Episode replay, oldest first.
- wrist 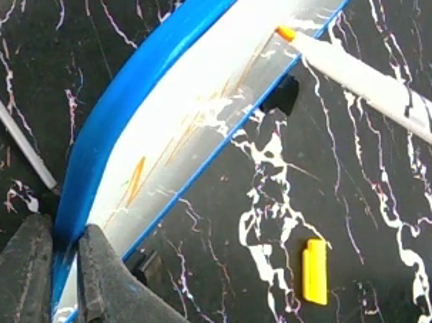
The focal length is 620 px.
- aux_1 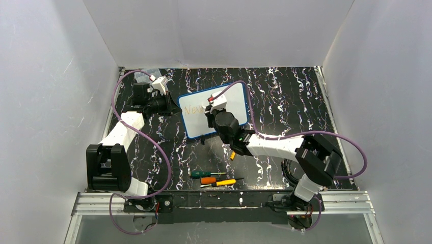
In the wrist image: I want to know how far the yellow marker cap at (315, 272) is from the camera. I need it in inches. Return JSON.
{"estimate_in": 16.7}

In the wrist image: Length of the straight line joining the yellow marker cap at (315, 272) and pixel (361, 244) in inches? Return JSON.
{"estimate_in": 2.4}

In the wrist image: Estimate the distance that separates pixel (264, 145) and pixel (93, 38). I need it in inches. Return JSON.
{"estimate_in": 5.5}

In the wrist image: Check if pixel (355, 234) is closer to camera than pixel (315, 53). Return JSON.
{"estimate": false}

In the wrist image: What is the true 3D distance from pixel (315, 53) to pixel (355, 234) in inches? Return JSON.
{"estimate_in": 11.5}

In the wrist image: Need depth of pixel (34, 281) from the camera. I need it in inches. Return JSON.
{"estimate_in": 3.9}

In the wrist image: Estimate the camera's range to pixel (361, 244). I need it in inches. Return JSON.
{"estimate_in": 18.6}

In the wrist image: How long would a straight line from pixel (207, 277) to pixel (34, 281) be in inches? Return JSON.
{"estimate_in": 10.7}

